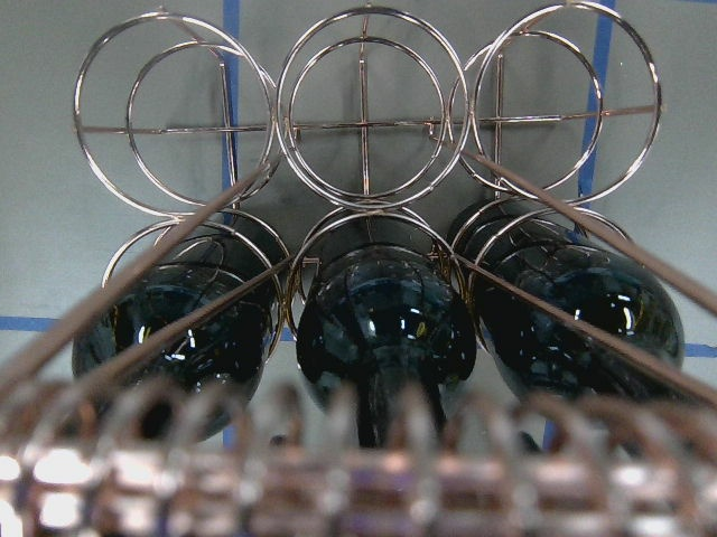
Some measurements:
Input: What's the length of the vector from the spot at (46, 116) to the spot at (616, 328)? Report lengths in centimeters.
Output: 34.7 cm
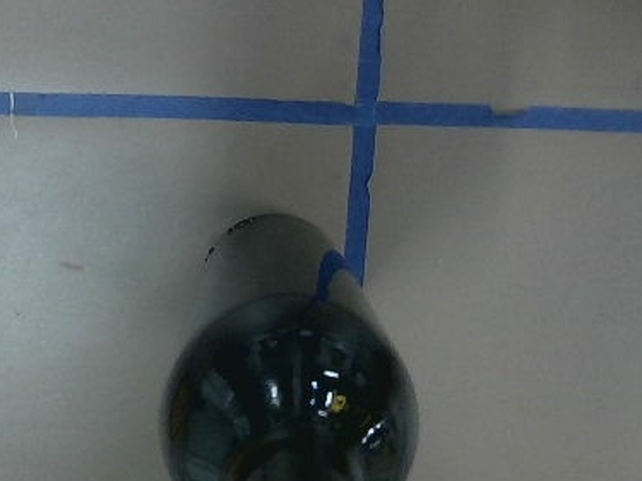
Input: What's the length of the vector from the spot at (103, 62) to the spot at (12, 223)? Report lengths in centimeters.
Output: 8.3 cm
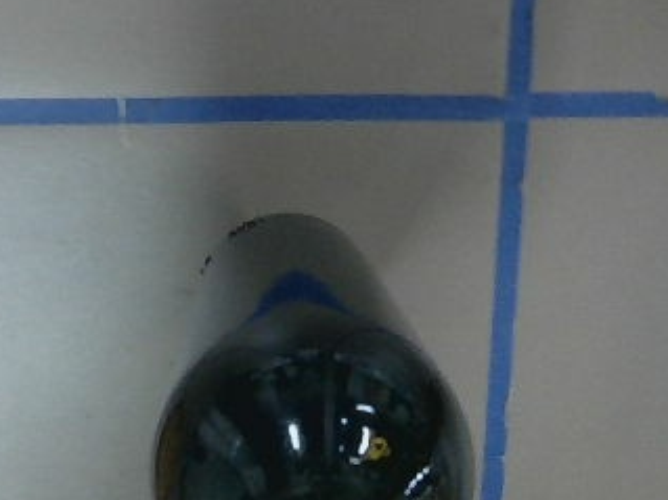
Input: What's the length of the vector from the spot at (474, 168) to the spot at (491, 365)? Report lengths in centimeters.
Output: 8.4 cm
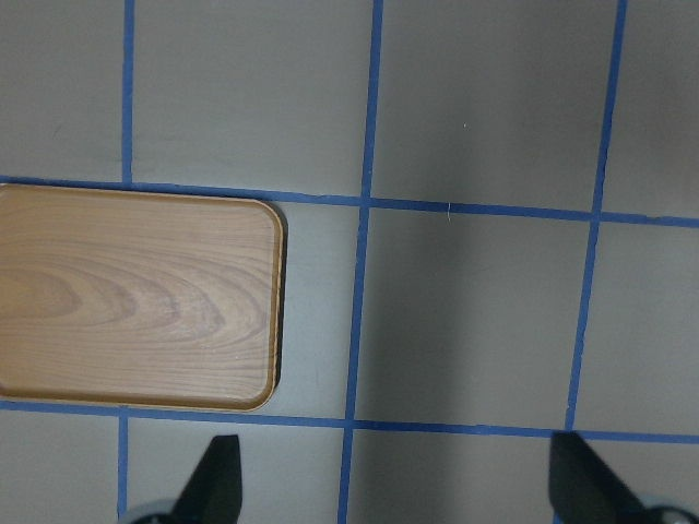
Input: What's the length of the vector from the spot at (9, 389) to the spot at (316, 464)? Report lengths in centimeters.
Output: 33.4 cm
